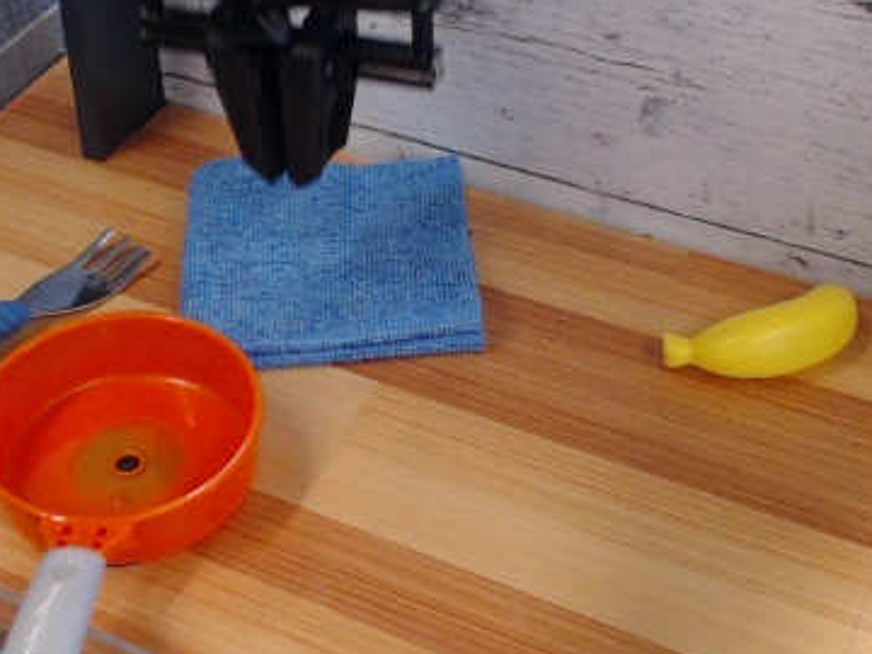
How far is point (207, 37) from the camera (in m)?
0.455
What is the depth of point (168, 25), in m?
0.469
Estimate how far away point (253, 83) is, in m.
0.465
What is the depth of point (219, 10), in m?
0.456
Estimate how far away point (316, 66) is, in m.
0.445
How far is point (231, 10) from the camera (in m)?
0.455
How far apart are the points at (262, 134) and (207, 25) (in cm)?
4.0
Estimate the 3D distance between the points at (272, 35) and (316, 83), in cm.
2.3
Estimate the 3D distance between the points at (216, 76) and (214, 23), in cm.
1.6
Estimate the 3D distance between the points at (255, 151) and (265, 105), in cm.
1.5
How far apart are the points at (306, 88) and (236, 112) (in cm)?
3.0
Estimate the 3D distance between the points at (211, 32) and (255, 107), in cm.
2.8
